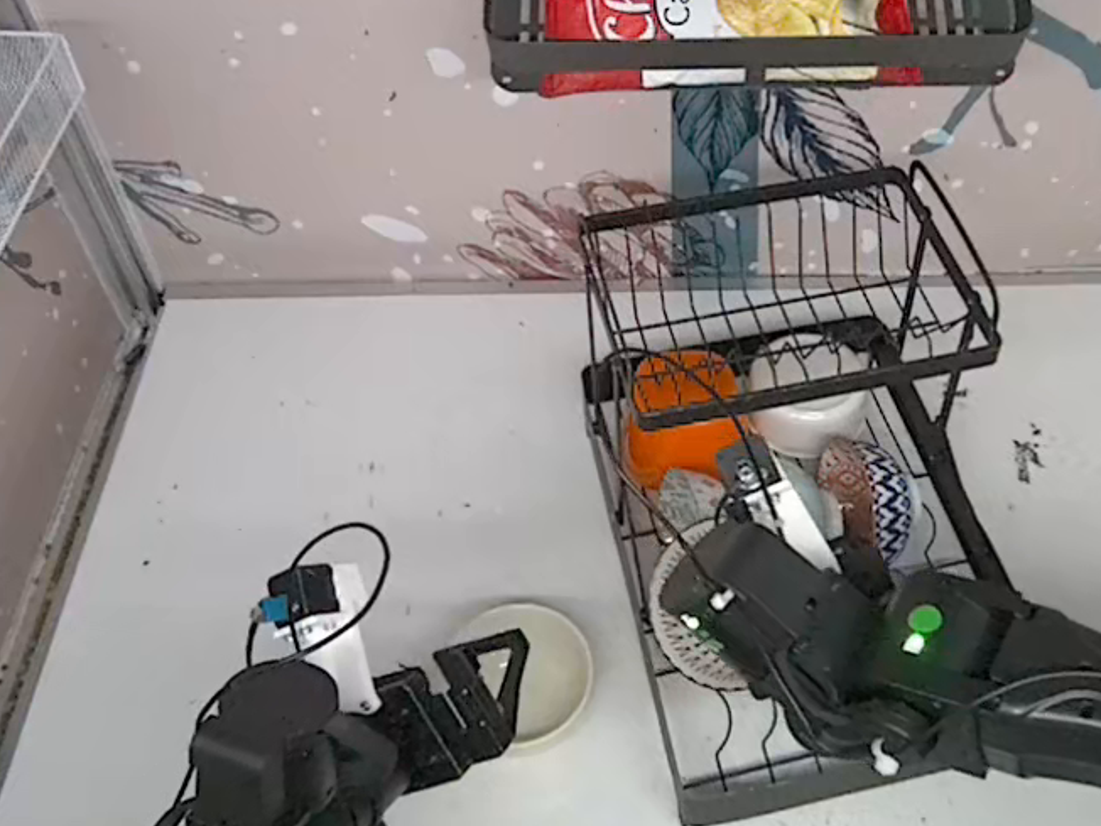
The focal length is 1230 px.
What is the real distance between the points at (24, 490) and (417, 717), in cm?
64.3
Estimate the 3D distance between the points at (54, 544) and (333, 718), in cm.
63.5
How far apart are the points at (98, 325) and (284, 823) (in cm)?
80.2
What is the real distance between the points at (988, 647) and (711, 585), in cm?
12.8
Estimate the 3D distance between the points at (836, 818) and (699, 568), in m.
0.37
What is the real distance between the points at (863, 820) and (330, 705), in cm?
45.0
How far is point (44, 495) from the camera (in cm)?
113.2
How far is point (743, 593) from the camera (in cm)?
57.4
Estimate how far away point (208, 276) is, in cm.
126.4
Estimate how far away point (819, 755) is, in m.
0.61
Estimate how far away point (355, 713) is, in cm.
69.7
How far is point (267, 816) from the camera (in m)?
0.58
